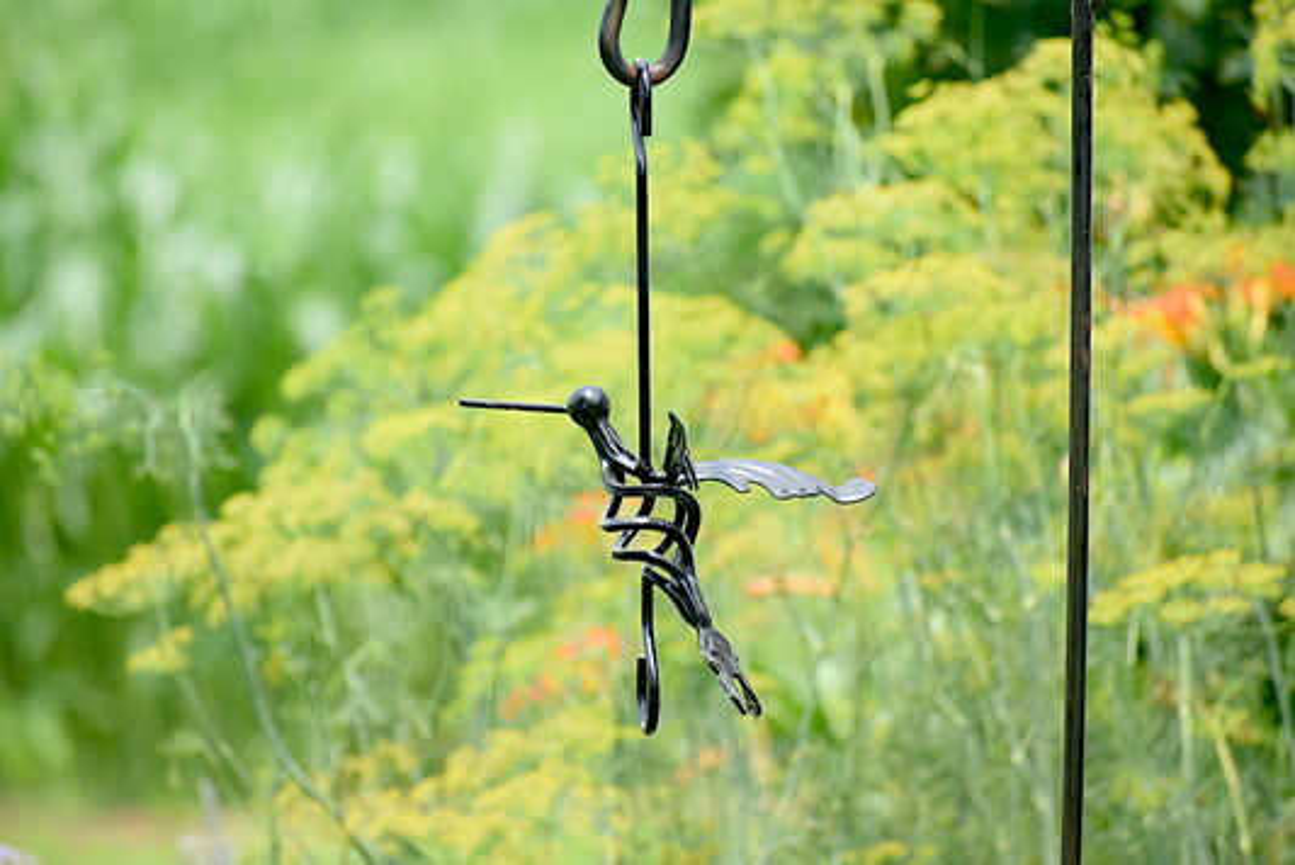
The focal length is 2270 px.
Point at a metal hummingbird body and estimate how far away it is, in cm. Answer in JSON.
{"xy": [676, 530], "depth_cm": 83.3}
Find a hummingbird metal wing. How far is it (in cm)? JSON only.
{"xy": [781, 479], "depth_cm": 81.3}
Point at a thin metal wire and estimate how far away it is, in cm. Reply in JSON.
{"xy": [645, 268], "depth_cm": 83.8}
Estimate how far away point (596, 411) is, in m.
0.85
